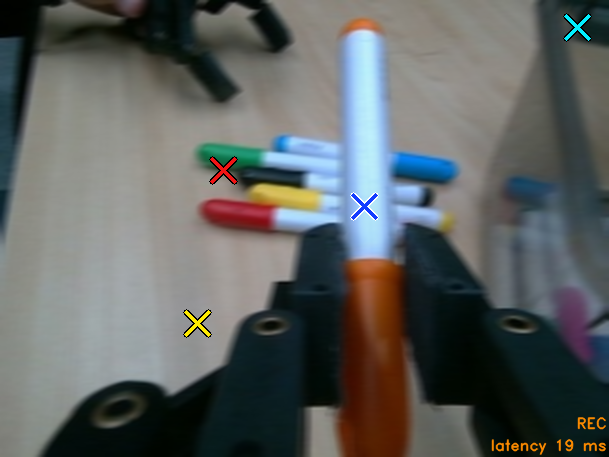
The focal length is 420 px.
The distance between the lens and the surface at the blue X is 4.7 in.
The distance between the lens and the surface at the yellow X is 9.1 in.
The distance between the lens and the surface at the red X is 12.0 in.
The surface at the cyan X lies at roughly 9.6 in from the camera.
